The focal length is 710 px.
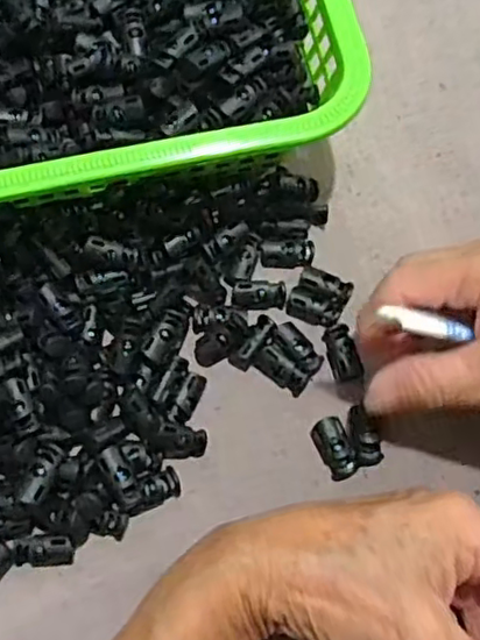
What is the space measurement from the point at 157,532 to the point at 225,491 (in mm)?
36

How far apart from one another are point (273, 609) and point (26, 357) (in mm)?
160

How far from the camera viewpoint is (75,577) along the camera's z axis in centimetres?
32.5

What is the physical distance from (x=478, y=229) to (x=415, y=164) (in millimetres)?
49

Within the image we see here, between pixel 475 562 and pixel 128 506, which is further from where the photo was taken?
pixel 128 506

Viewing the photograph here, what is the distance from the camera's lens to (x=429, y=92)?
41.4 centimetres

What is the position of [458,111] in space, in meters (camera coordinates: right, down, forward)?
(0.126, -0.122, 0.410)

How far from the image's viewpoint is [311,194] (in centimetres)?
37.8

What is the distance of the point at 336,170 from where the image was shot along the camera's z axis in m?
0.394

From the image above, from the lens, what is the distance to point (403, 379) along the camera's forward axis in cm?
30.3

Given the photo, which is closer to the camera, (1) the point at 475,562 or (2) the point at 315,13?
(1) the point at 475,562

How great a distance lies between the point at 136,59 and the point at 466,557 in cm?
26.2

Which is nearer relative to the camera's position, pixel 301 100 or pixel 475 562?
pixel 475 562

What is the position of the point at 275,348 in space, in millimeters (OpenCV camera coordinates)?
(17, 12, 347)

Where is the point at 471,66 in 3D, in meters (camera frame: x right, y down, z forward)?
(0.137, -0.152, 0.421)

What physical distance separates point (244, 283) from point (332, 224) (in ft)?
0.206

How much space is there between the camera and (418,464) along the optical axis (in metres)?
0.347

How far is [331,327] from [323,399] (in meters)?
0.036

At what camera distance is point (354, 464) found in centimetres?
33.9

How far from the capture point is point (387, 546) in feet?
0.863

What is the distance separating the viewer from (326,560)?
0.256m
